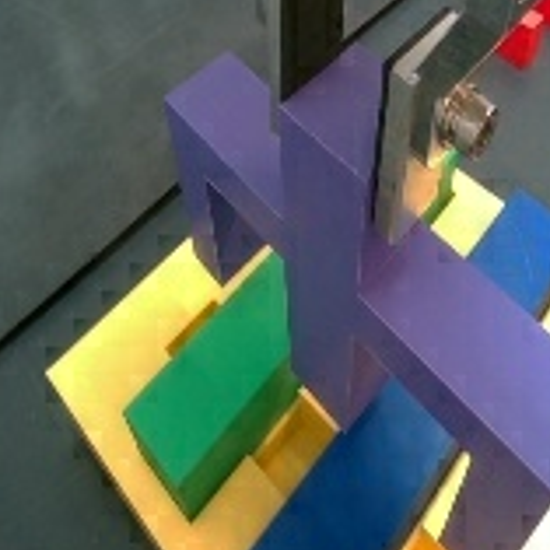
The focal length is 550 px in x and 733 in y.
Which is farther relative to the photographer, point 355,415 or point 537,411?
point 355,415

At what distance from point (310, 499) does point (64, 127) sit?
10.16 inches

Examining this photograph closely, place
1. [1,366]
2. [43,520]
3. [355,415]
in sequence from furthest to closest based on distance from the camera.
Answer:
[1,366] → [43,520] → [355,415]

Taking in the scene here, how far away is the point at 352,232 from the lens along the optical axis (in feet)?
0.483

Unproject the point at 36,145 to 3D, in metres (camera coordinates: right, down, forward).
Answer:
(-0.151, -0.062, 0.360)

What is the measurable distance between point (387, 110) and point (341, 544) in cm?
12.8

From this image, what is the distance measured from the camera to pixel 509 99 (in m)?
0.440

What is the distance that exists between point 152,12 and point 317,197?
28.9cm

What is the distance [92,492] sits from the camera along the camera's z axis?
30.4 centimetres

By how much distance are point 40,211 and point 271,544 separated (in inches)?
9.50

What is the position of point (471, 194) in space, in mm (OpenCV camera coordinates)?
(116, -36, 317)

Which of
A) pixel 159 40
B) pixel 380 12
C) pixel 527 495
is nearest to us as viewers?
pixel 527 495

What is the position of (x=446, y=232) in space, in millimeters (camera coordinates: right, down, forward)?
(97, -18, 304)

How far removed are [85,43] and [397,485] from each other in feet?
0.978

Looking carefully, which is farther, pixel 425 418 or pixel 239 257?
pixel 239 257

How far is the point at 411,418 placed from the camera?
0.726 ft

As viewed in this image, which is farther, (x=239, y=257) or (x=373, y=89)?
(x=239, y=257)

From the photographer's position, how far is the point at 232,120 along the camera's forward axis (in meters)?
0.200

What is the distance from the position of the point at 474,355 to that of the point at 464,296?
0.60 inches

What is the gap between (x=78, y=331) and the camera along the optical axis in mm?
358

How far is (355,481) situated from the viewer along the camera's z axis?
210 millimetres

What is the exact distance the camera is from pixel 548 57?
1.523 ft

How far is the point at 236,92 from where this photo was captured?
0.680 ft
